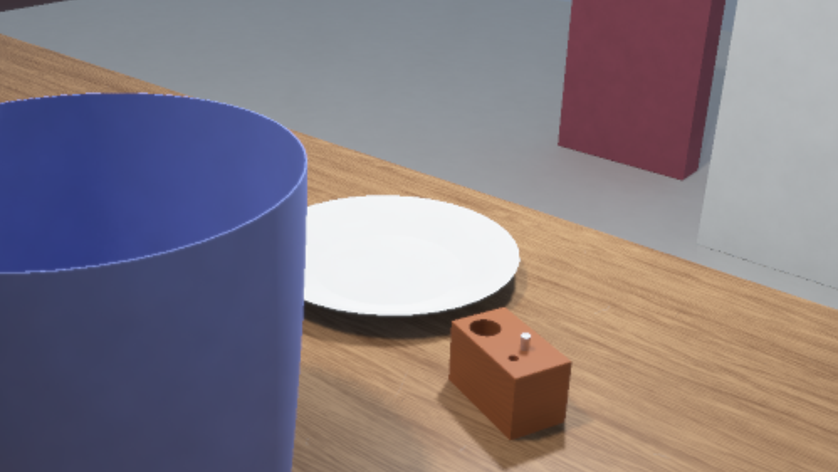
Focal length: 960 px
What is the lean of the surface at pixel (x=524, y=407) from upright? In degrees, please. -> 0 deg
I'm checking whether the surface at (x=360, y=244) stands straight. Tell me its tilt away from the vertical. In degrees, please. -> 89 deg
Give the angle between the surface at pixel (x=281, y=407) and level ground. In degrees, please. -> 86 deg
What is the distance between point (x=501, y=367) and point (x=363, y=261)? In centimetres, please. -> 27.0 cm
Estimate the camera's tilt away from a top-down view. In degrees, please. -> 64 deg
